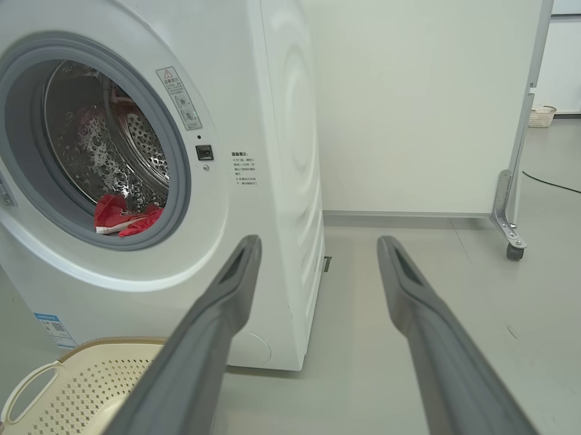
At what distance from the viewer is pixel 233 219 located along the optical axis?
446 mm

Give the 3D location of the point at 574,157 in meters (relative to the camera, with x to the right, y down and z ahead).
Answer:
(1.706, -0.366, 1.677)

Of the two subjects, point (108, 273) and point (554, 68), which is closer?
point (108, 273)

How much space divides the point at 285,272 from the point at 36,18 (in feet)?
1.54

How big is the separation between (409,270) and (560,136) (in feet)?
9.67

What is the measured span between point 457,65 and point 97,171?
0.95 m

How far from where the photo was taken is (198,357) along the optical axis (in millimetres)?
64

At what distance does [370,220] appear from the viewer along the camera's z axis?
1.21 m

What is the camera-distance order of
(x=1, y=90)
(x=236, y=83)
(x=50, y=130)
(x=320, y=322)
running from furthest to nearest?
1. (x=320, y=322)
2. (x=50, y=130)
3. (x=1, y=90)
4. (x=236, y=83)

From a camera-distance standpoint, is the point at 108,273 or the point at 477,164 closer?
the point at 108,273

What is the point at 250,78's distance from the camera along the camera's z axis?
1.191ft

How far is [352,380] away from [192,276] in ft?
1.26

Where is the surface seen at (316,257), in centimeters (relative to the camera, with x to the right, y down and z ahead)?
(6.8, 10.7, 79.7)

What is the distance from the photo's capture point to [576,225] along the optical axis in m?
1.00

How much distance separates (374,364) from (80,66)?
2.559 feet

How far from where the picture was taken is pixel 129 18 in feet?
1.22

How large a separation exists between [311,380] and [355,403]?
3.99 inches

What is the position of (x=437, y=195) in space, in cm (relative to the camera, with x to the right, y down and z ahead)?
(50.8, -7.8, 100.9)

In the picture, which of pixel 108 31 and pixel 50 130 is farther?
pixel 50 130

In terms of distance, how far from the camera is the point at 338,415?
51.8cm

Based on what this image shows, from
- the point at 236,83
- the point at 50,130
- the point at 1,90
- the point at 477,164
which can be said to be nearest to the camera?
the point at 236,83

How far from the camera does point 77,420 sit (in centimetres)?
52.7

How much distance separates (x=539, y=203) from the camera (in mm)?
1192
